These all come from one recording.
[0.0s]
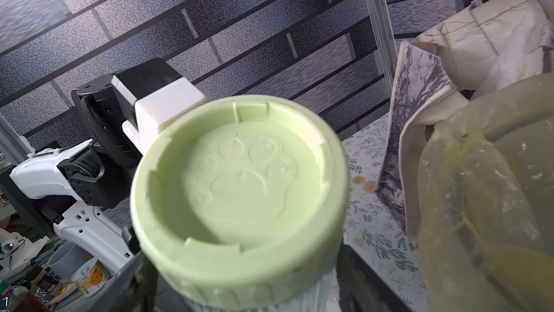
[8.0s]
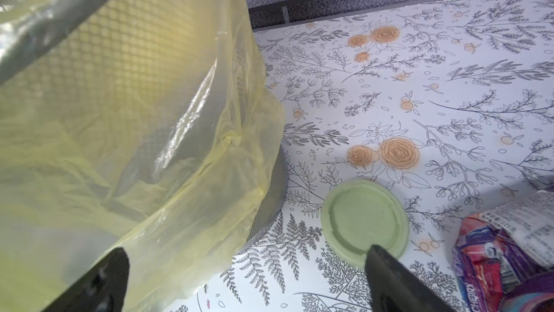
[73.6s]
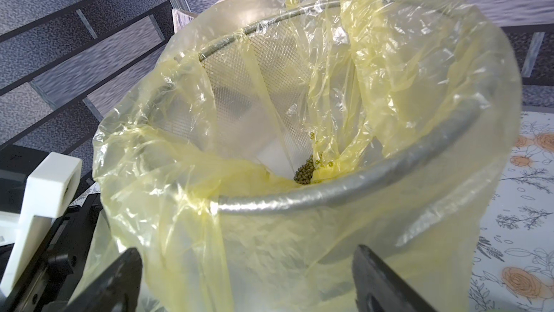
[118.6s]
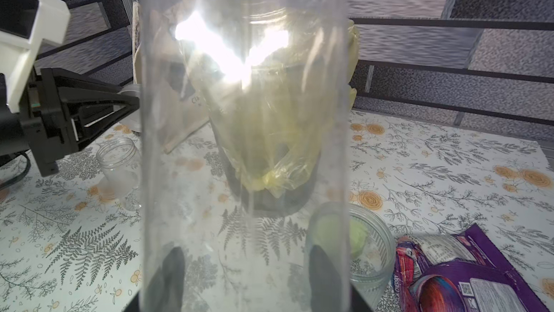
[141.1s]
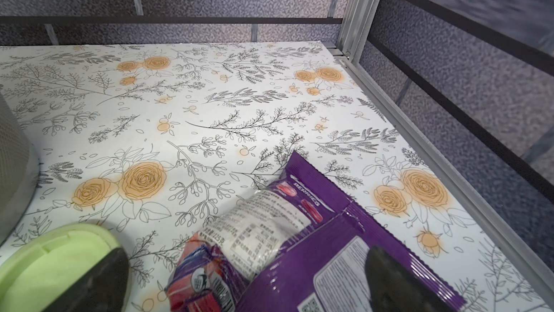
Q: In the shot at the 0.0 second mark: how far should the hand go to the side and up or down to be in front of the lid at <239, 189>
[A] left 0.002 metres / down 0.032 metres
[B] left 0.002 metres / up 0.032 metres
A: B
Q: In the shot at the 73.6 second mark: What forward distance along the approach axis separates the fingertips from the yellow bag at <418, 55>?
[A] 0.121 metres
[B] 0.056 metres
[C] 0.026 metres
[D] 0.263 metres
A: A
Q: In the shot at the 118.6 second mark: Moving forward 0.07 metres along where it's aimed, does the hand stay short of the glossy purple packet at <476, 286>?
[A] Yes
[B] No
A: A
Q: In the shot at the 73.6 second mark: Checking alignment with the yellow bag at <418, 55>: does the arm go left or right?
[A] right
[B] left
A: A
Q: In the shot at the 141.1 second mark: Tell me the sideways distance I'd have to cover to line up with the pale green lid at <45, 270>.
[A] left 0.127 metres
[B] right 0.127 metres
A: A
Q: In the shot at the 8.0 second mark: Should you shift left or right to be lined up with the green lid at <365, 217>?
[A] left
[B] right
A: B
